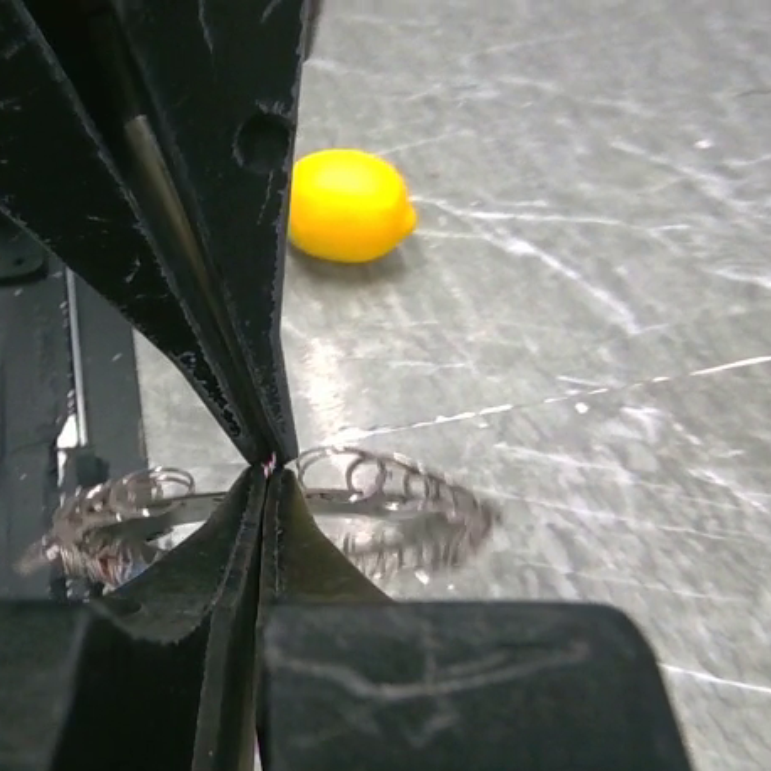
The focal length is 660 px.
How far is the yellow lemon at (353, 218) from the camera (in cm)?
39.2
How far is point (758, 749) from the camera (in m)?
0.311
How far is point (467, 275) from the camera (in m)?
0.434
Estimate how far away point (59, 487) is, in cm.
36.6
